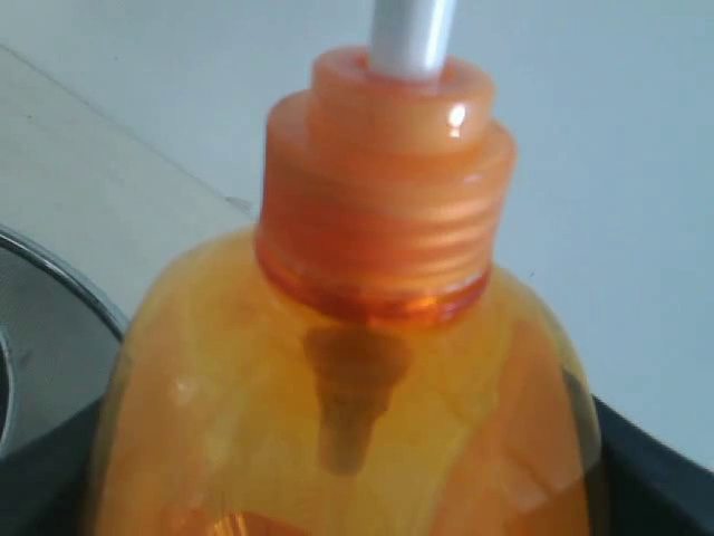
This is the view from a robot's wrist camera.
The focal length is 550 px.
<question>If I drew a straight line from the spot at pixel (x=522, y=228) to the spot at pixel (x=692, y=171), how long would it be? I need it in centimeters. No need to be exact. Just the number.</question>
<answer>11</answer>
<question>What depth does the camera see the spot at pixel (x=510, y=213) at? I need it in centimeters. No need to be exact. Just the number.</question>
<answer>38</answer>
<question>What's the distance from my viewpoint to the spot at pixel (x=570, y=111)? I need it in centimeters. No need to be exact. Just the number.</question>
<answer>34</answer>
